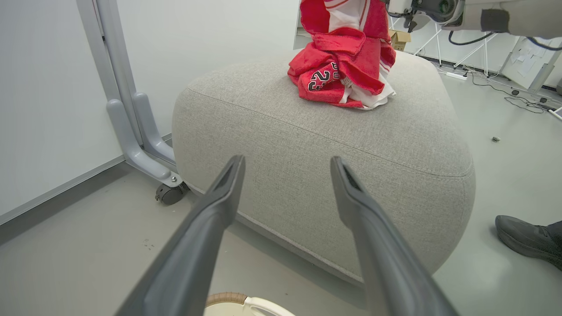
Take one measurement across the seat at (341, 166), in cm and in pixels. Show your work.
Real size ≈ 52.6 cm
Edge pixels: (176, 164), (474, 169)
Size in pixels = sqrt((474 - 176)^2 + (169 - 164)^2) = 298 px
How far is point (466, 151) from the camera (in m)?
0.307
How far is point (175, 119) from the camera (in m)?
0.427
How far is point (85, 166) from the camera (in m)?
0.518
